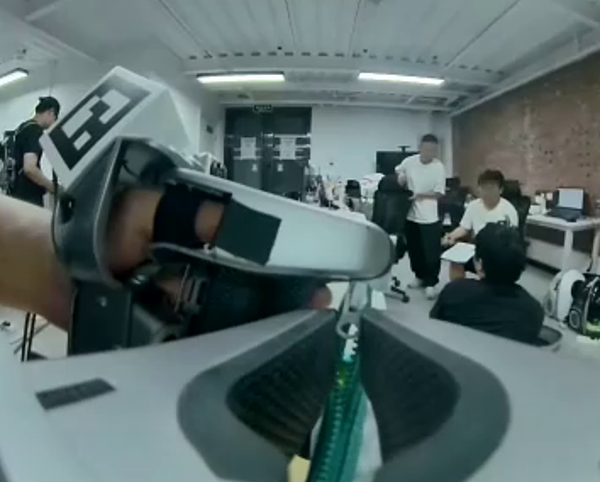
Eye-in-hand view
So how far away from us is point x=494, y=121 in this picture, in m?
about 3.036 m

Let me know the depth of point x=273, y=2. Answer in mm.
about 1873 mm

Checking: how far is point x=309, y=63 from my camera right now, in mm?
about 3041 mm

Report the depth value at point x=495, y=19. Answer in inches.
about 59.4 in

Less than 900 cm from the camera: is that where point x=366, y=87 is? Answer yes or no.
yes

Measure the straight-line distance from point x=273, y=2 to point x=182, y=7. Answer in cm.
about 98.5 cm

